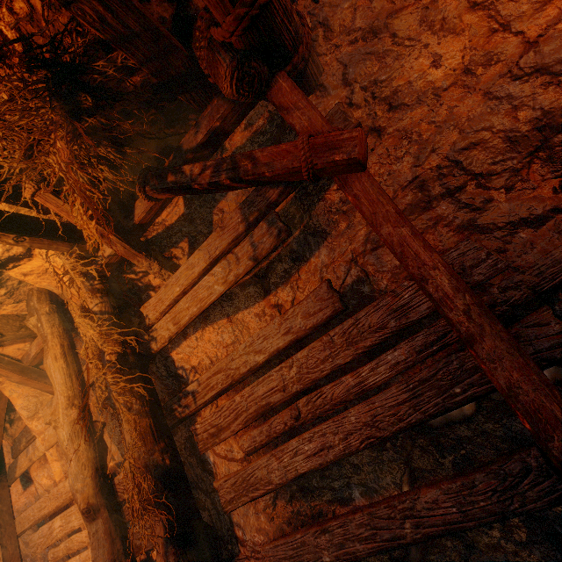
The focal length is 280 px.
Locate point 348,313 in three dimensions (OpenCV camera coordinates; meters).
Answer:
(0.50, 0.25, 2.10)

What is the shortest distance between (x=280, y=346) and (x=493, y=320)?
1.31m

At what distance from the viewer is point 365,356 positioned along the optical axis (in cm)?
209

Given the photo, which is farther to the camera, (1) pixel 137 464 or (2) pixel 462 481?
(1) pixel 137 464

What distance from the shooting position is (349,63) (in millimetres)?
2291

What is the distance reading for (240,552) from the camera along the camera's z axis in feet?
7.27

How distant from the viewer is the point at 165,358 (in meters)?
2.92

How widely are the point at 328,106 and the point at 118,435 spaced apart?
419cm

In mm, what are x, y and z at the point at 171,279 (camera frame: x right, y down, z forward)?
(-1068, -13, 2746)

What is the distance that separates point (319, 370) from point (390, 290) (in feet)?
2.42

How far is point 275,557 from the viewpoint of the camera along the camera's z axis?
203cm

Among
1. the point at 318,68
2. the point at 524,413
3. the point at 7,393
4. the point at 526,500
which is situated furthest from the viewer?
the point at 7,393

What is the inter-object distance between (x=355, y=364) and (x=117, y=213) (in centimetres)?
283

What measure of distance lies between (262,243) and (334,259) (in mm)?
586

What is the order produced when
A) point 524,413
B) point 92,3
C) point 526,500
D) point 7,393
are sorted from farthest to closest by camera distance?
point 7,393 → point 92,3 → point 526,500 → point 524,413

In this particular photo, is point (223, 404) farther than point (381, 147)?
Yes

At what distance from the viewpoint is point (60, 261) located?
304cm

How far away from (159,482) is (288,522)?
1074mm

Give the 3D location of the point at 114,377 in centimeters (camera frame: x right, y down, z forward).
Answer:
(-151, 87, 254)

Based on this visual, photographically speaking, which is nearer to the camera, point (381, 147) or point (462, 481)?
point (462, 481)

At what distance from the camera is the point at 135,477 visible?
7.14 feet

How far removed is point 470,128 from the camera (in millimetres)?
1853

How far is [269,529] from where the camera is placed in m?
2.12
